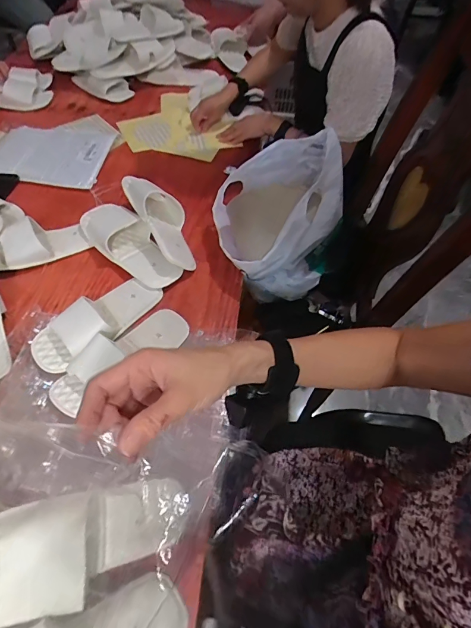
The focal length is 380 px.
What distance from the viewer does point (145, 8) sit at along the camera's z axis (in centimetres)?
127.0

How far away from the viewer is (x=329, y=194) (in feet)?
2.498

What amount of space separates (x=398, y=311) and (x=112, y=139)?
85.9 cm

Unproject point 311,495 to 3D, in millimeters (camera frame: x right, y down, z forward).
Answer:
(107, 256, 535)

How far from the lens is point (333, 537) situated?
17.50 inches

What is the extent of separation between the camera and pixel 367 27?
74.6 centimetres

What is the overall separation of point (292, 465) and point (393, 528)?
274 millimetres

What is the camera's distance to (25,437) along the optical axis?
536 mm

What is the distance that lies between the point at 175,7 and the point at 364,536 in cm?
169.6

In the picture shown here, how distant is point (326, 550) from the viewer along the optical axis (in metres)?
0.434

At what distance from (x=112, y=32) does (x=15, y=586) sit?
154.0cm

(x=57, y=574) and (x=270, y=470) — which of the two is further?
(x=270, y=470)

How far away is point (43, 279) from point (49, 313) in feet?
0.332

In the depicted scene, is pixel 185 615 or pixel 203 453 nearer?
pixel 185 615

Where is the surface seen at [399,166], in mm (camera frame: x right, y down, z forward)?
(320, -287, 740)

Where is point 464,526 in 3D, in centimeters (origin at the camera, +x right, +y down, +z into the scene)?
(14.5, 13.4, 24.0)

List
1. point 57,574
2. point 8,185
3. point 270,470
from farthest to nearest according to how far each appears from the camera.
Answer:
1. point 8,185
2. point 270,470
3. point 57,574

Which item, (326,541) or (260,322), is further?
(260,322)

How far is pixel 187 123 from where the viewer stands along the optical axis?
1.167 metres

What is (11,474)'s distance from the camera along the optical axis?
0.495 meters

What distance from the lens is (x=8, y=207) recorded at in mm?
874

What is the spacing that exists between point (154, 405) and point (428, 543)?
21.6 centimetres

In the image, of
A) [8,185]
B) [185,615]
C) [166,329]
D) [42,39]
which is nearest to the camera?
[185,615]
